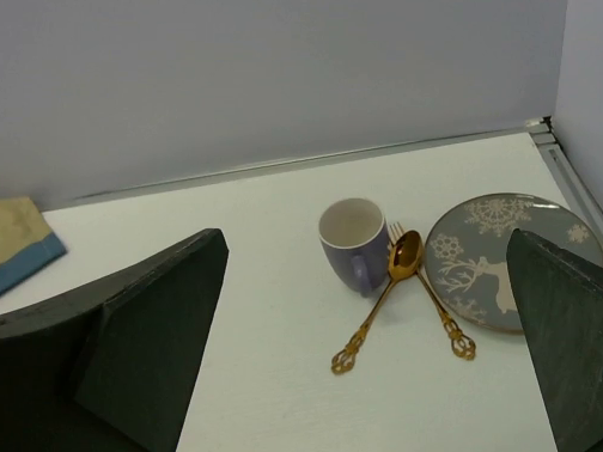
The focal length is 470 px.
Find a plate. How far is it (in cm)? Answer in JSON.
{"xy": [467, 243], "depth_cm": 61.1}
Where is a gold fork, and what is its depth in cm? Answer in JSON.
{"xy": [464, 348], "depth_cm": 51.6}
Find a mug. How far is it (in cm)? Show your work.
Position in the image: (352, 225)
Edge pixels: (337, 202), (379, 285)
Size in the image = √((379 − 337)² + (285 − 202)²) = 93 px
Physical size ≈ 11.4 cm
Distance = focal length × physical size ÷ size in the image = 470 × 11.4 ÷ 93 = 57.6 cm
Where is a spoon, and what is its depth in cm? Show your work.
Position in the image: (406, 257)
Edge pixels: (342, 374), (417, 235)
Size in the image = √((417 − 342)² + (374 − 235)²) = 158 px
Physical size ≈ 19.2 cm
Distance = focal length × physical size ÷ size in the image = 470 × 19.2 ÷ 158 = 57.1 cm
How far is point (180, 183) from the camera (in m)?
0.830
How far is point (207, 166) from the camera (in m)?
0.834
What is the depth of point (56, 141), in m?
0.777
